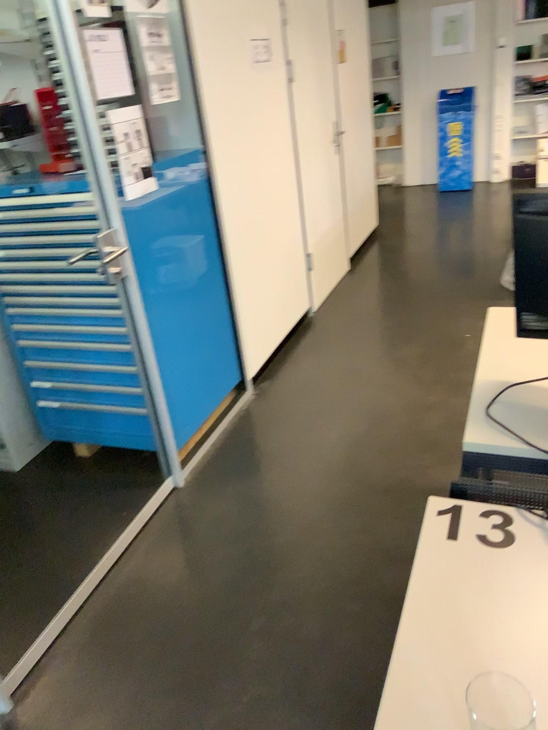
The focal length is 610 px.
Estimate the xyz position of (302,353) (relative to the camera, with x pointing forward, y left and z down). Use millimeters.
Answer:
(3588, -177, -20)

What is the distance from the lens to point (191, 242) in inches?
102

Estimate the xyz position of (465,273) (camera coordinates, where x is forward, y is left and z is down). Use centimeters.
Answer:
(453, -144, -62)

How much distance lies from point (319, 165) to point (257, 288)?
4.27 ft

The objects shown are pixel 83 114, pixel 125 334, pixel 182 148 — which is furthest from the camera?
pixel 182 148

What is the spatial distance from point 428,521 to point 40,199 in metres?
1.93

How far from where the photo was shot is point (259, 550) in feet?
7.03

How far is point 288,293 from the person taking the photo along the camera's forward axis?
145 inches

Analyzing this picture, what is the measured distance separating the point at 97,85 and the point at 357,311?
2.48 meters

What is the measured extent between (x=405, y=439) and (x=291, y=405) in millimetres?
630

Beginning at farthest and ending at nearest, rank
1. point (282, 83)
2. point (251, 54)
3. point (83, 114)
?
point (282, 83) > point (251, 54) > point (83, 114)

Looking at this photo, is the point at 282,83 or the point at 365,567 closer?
the point at 365,567

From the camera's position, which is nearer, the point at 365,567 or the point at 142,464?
the point at 365,567

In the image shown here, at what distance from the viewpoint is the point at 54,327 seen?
259cm

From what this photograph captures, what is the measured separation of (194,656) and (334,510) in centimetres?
75

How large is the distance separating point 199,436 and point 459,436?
3.80 ft

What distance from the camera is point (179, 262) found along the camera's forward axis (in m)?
2.53

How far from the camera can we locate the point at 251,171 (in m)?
3.09

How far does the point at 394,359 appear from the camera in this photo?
337 cm

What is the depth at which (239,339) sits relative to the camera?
308 cm

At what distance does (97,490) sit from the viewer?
2592 millimetres

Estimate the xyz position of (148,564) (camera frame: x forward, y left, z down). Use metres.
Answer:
(2.13, 0.44, 0.73)

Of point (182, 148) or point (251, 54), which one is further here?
point (251, 54)
